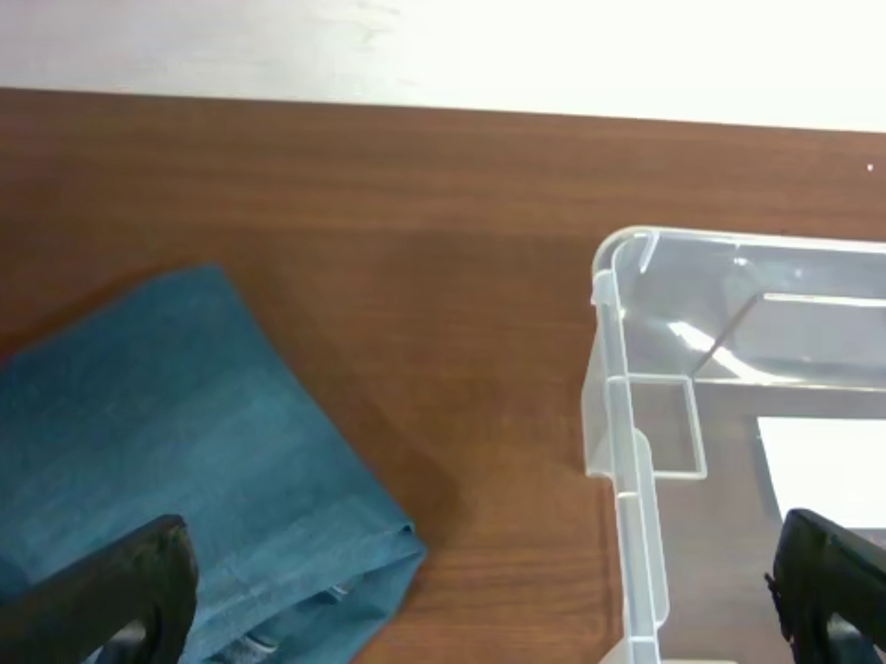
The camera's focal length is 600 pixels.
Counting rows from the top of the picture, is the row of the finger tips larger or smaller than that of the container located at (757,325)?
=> larger
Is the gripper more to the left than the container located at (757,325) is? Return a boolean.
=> true
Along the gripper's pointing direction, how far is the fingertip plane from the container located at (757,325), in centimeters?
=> 25.4
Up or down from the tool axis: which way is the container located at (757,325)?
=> down
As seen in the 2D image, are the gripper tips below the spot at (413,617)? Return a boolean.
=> false
